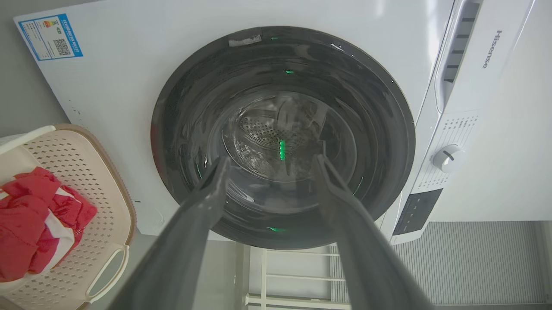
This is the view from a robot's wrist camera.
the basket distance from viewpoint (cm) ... 43.6
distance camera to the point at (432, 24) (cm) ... 29.8
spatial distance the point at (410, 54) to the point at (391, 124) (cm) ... 11.2
